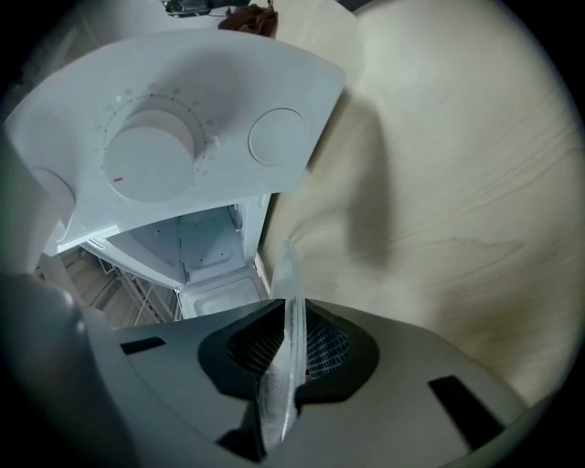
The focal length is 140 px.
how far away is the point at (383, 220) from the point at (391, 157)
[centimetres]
3.9 centimetres
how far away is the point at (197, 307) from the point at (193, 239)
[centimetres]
21.1 centimetres
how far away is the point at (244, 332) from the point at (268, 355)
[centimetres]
4.5 centimetres
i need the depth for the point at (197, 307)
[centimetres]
30.3 centimetres
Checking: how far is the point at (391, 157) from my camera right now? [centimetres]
6.3 centimetres
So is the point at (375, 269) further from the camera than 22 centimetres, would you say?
No
